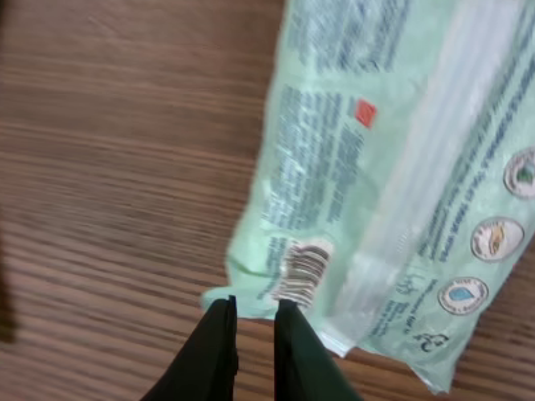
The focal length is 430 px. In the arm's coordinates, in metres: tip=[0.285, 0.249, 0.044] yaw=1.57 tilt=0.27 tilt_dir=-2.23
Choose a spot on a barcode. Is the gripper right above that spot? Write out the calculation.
Barcode: at (309, 254)
Spot straight below the gripper: (277, 254)
Offset right in the picture ≈ 0.010 m
Offset up in the picture ≈ 0.000 m
Picture right, in the arm's axes = (cos(yaw), sin(yaw)) = (cos(1.57), sin(1.57)) = (0.001, 1.000)
Picture up, in the arm's axes = (-sin(yaw), cos(yaw)) = (-1.000, 0.001)
Move = offset right × picture right + offset up × picture up = 0.010 × (0.001, 1.000) + 0.000 × (-1.000, 0.001) = (0.000, 0.010) m
Goal = tip + move = (0.285, 0.249) + (0.000, 0.010) = (0.285, 0.259) m
Distance to move = √(0.000² + 0.010²) = 0.010 m
Lined up (within 0.02 m)? 0.010 < 0.02, so yes
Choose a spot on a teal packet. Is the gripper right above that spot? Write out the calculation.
Teal packet: at (453, 43)
Spot straight below the gripper: (277, 254)
Offset right in the picture ≈ 0.039 m
Offset up in the picture ≈ 0.059 m
Picture right, in the arm's axes = (cos(yaw), sin(yaw)) = (cos(1.57), sin(1.57)) = (0.001, 1.000)
Picture up, in the arm's axes = (-sin(yaw), cos(yaw)) = (-1.000, 0.001)
Move = offset right × picture right + offset up × picture up = 0.039 × (0.001, 1.000) + 0.059 × (-1.000, 0.001) = (-0.059, 0.039) m
Goal = tip + move = (0.285, 0.249) + (-0.059, 0.039) = (0.226, 0.288) m
Distance to move = √((-0.059)² + 0.039²) = 0.071 m
Lined up (within 0.02 m)? 0.071 ≥ 0.02, so no
